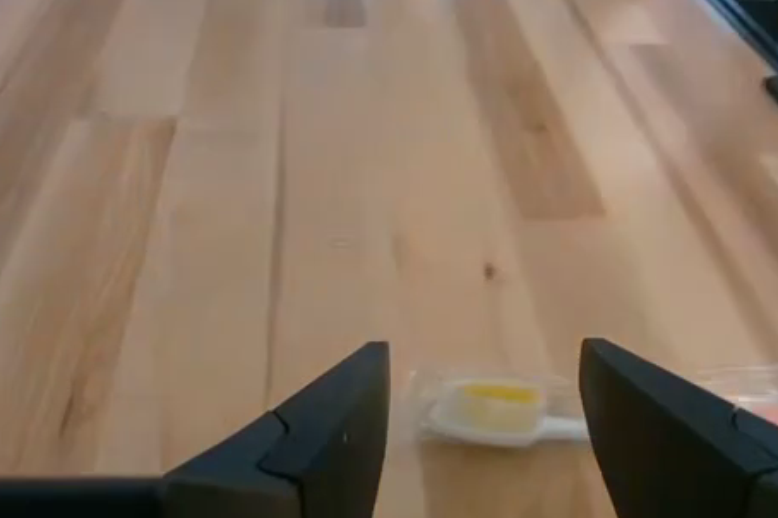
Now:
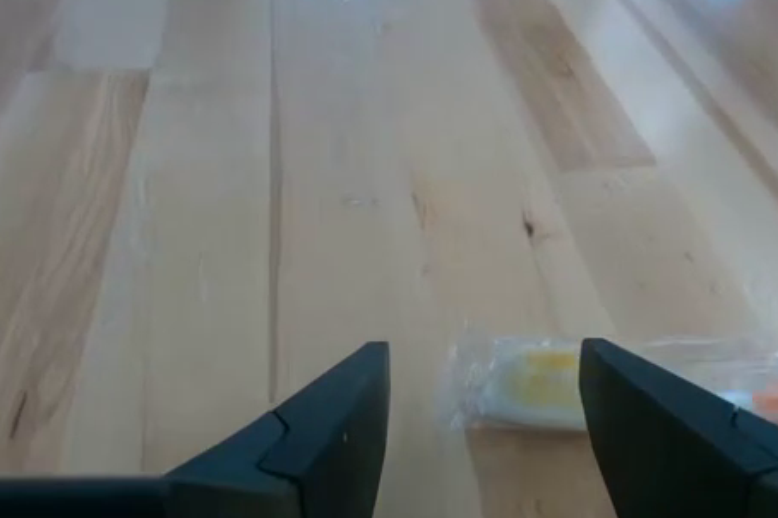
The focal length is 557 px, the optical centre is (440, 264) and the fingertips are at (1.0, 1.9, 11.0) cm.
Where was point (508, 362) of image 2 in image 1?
[458, 387]
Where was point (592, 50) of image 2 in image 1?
[565, 106]
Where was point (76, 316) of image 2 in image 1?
[112, 332]
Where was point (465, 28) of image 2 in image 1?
[453, 81]
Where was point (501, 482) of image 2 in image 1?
[444, 490]
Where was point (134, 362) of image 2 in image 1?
[157, 376]
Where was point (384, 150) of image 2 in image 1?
[371, 196]
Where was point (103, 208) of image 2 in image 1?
[135, 243]
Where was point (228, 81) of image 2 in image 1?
[243, 126]
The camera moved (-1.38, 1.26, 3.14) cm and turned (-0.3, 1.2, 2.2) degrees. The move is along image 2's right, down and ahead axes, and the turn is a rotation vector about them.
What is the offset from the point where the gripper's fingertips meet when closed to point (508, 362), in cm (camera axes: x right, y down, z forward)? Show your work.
Match in image 1: (458, 387)
Lens distortion: small
Corrected for the turn = (458, 387) rotated by (0.3, -1.2, -2.2) degrees = (451, 383)
Parallax in x = 451 - 508 = -57 px
Pixels from centre = 451 - 440 = 11 px
Depth = (focal length * move right - pixels from centre * move ahead) / parallax = (557 * (-1.38) - 11 * 3.14) / (-57) = (-768.66 - 34.54) / (-57) = -803.2 / (-57) = 14.1 cm
Right of the camera = (x - centre x) * depth / focal length = (508 - 440) * 14.1 / 557 = 1.7 cm
Down from the camera = (y - centre y) * depth / focal length = (362 - 264) * 14.1 / 557 = 2.5 cm
Offset = (right, down, depth) - fingertips = (1.7, 2.5, 14.1) - (1.0, 1.9, 11.0) = (0.7, 0.6, 3.1) cm
Between the fingers? no
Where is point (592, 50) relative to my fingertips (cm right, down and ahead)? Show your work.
Match in image 1: (565, 106)
Lens distortion: small
Corrected for the turn = (565, 106) rotated by (0.3, -1.2, -2.2) degrees = (547, 99)
Parallax in y = 99 - 50 = 49 px
Pixels from centre = 99 - 264 = -165 px
Depth = (focal length * move down - pixels from centre * move ahead) / parallax = (557 * 1.26 - (-165) * 3.14) / 49 = (701.82 - (-518.1)) / 49 = 1219.92 / 49 = 24.9 cm
Right of the camera = (x - centre x) * depth / focal length = (592 - 440) * 24.9 / 557 = 6.8 cm
Down from the camera = (y - centre y) * depth / focal length = (50 - 264) * 24.9 / 557 = -9.6 cm
Offset = (right, down, depth) - fingertips = (6.8, -9.6, 24.9) - (1.0, 1.9, 11.0) = (5.8, -11.5, 13.9) cm
Between the fingers? no
